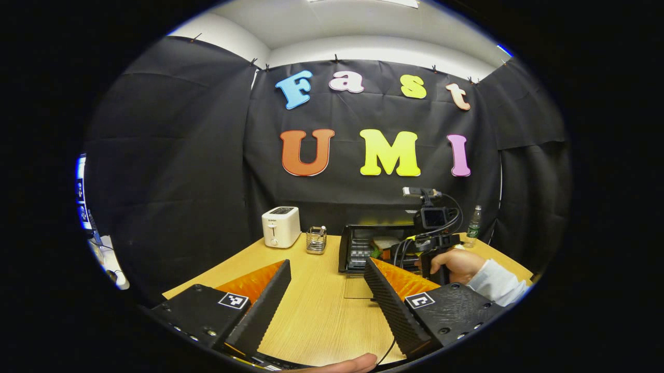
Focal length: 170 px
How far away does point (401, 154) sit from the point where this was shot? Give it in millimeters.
834 millimeters
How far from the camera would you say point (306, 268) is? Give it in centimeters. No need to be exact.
48 centimeters
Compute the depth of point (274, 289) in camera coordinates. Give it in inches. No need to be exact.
4 inches
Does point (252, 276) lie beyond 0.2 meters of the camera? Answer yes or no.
no
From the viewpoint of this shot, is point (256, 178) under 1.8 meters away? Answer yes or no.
yes
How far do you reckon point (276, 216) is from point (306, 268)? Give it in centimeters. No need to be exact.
24 centimeters
